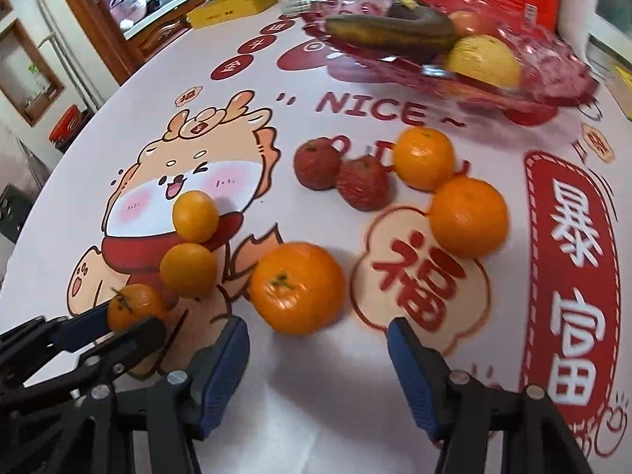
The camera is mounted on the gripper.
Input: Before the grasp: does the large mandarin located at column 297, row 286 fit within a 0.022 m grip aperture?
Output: Nope.
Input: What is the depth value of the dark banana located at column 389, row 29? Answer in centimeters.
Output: 13.2 cm.
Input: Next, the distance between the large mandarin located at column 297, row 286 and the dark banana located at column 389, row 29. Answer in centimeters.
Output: 16.3 cm.
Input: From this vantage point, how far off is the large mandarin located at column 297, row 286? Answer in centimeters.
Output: 11.6 cm.
